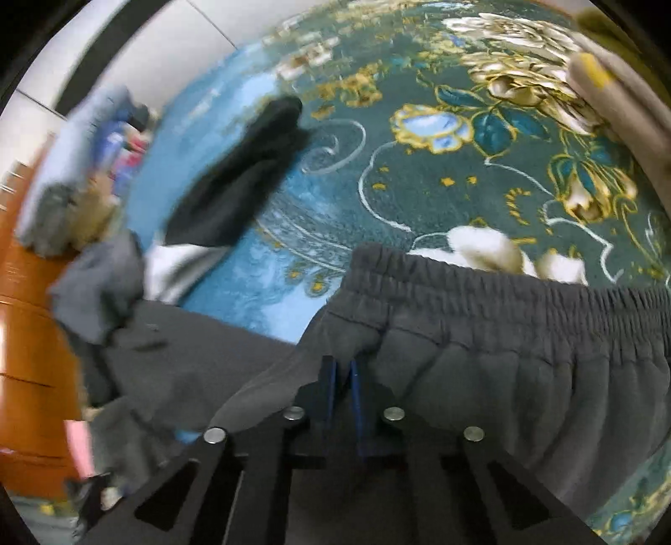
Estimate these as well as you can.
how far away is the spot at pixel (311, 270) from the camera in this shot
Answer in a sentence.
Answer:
Relative to the camera, the spot at pixel (311, 270) sits at a depth of 21.0 cm.
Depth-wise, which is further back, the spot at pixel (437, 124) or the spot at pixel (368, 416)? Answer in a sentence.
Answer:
Between the spot at pixel (437, 124) and the spot at pixel (368, 416), the object deeper in the scene is the spot at pixel (437, 124).
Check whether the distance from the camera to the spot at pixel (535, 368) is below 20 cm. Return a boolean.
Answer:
True
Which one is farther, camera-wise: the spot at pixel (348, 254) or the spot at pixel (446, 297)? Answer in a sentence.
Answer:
Between the spot at pixel (348, 254) and the spot at pixel (446, 297), the one lying at greater depth is the spot at pixel (348, 254).
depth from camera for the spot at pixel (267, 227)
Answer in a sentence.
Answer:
Along the camera's viewing axis, the spot at pixel (267, 227) is 24.5 cm out.
